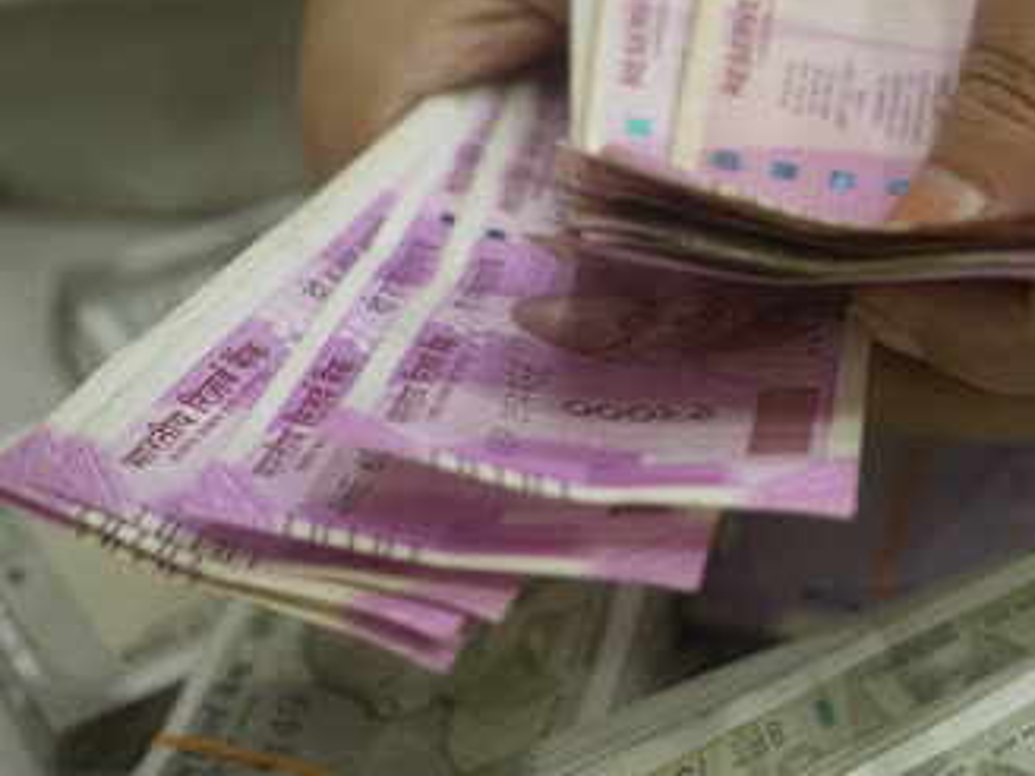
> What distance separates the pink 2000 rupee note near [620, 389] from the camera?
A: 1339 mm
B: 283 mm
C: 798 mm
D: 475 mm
B
